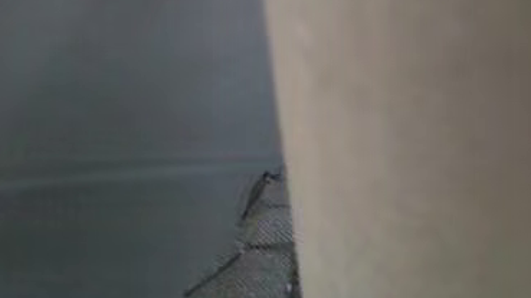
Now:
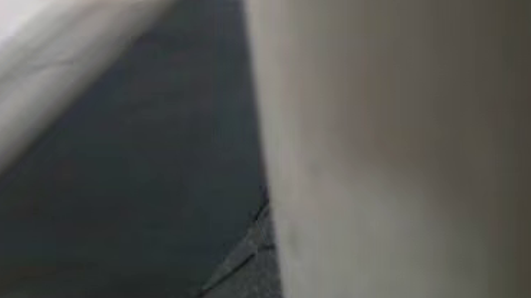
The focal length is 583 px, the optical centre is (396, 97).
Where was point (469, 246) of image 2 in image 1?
out of view
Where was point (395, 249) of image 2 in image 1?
out of view
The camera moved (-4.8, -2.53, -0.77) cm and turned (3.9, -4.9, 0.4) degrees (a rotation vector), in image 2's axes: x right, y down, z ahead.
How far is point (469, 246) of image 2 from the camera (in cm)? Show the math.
In image 1: out of view, so can't triangulate
Depth by eye ≈ 5.1 cm
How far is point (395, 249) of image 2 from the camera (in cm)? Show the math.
In image 1: out of view, so can't triangulate
Depth by eye ≈ 5.4 cm
